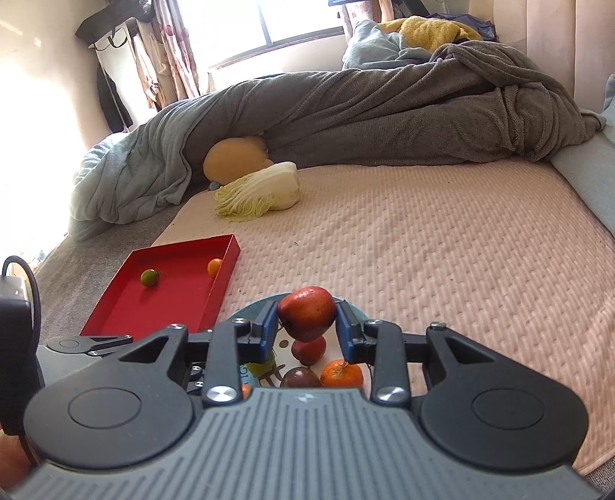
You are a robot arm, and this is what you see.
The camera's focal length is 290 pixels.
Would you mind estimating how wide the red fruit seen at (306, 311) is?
2.7 centimetres.
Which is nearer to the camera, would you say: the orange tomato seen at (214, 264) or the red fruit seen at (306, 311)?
The red fruit.
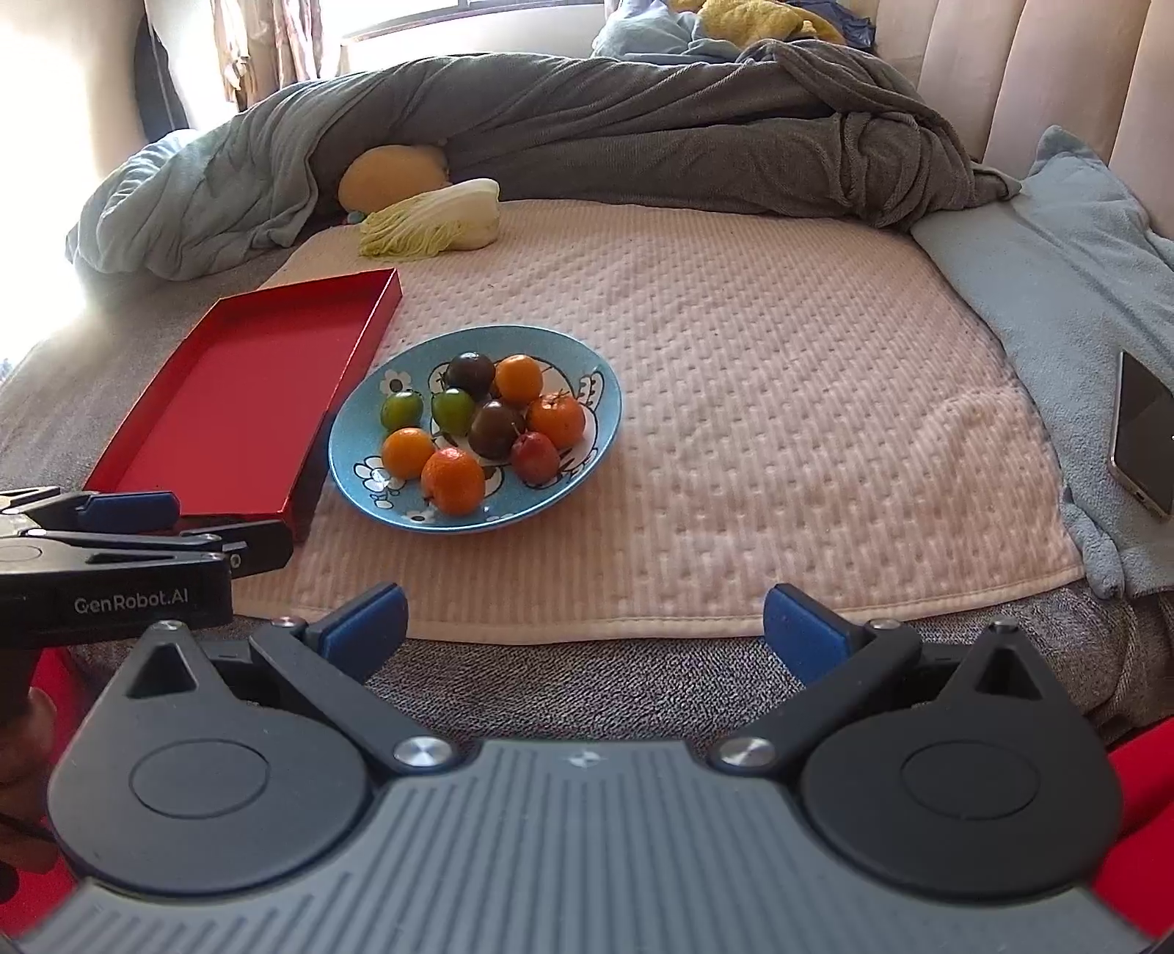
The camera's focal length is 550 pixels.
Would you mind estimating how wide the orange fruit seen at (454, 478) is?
4.0 centimetres.
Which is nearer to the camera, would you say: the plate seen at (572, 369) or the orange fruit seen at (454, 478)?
The orange fruit.
